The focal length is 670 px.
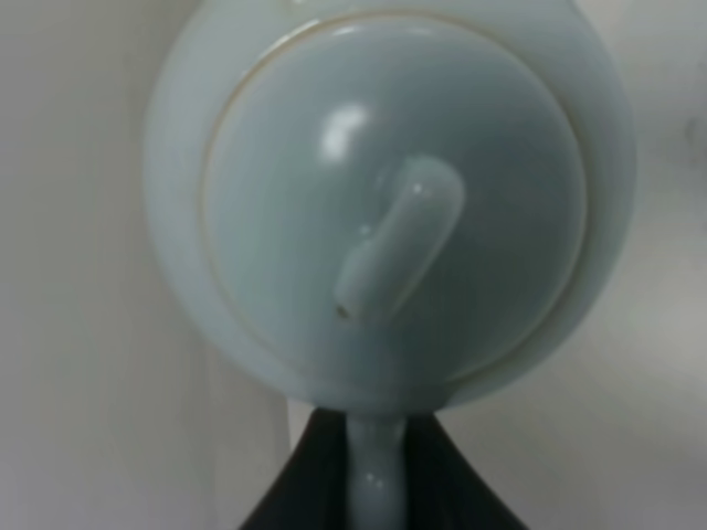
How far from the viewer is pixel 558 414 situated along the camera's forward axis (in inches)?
8.02

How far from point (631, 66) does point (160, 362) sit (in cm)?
20.5

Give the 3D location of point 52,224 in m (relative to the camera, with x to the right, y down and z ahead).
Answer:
(-0.120, -0.015, 0.270)

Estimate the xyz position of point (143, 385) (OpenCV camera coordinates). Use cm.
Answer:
(-8.5, 5.1, 27.6)

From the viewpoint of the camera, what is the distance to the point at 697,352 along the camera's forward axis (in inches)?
6.95

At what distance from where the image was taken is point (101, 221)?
276 millimetres

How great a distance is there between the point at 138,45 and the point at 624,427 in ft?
0.781

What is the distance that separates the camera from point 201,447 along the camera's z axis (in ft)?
0.919

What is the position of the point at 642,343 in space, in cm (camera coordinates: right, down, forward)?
(8.0, 2.2, 18.6)

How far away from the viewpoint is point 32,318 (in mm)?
268

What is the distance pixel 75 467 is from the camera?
0.877ft

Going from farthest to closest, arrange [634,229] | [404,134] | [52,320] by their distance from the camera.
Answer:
[52,320]
[634,229]
[404,134]

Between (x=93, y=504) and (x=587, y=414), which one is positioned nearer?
(x=587, y=414)

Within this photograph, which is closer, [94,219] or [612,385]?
[612,385]

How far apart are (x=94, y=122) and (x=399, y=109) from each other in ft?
0.681

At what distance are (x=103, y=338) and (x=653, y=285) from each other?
0.204 meters

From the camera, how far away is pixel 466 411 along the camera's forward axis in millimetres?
226

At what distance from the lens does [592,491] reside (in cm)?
19.8

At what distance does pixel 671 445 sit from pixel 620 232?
59mm

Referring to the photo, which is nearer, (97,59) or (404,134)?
(404,134)

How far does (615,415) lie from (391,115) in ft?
0.417

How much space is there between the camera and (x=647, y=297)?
185mm

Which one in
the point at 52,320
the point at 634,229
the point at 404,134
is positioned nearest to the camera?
the point at 404,134
